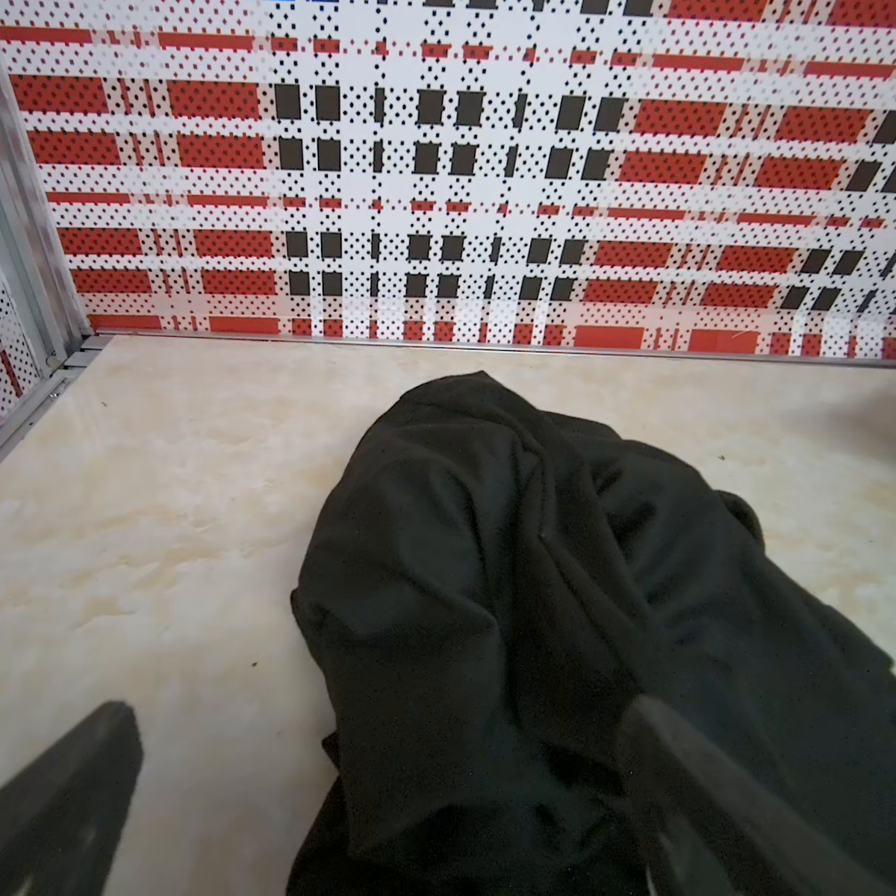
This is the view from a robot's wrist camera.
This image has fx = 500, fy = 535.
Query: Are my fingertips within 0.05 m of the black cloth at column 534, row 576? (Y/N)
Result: N
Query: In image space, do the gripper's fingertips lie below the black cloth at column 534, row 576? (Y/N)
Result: Y
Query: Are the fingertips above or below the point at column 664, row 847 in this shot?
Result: above
